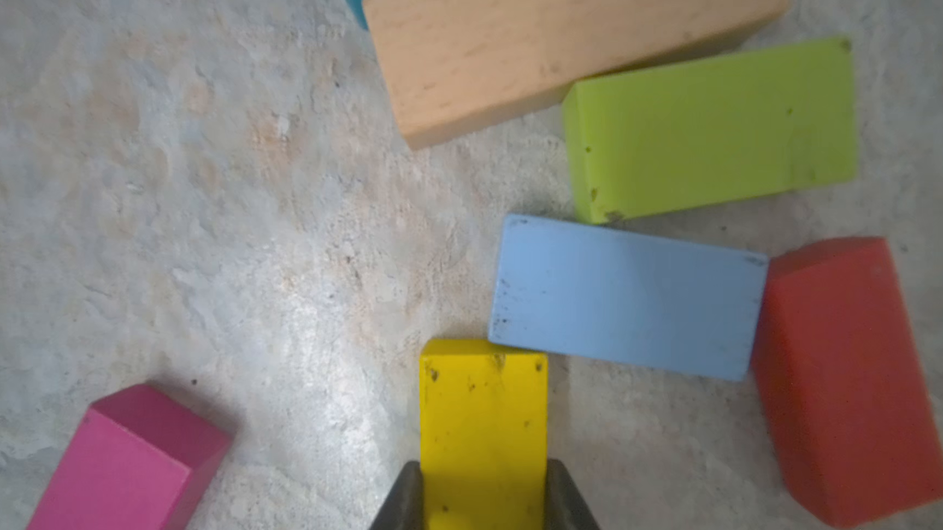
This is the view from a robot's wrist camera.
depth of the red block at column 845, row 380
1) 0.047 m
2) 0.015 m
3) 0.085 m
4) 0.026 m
3

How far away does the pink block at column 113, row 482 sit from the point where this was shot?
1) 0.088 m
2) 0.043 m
1

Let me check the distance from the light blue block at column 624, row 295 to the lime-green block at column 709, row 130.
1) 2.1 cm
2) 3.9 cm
2

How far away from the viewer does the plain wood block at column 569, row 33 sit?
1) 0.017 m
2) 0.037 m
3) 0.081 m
3

